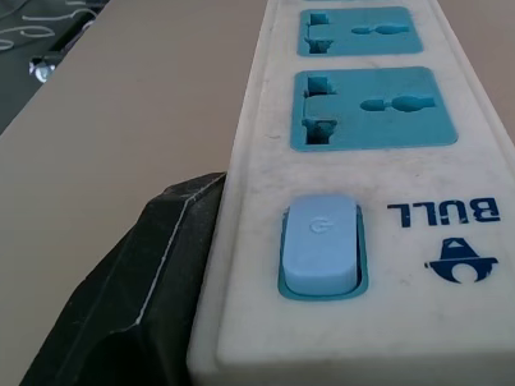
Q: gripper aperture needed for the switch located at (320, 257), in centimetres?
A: Approximately 1.0 cm
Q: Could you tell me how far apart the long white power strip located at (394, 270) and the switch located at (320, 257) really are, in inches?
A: Approximately 0.4 in
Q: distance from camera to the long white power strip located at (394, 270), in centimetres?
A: Approximately 7.2 cm
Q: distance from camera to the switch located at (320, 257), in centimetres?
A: Approximately 7.0 cm
